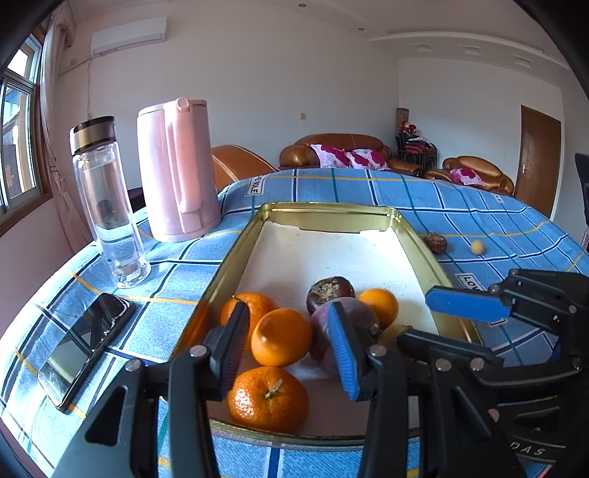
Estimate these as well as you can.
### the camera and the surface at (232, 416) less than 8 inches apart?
yes

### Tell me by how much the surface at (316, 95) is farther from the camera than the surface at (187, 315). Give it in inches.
91.5 inches

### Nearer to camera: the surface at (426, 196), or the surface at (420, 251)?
the surface at (420, 251)

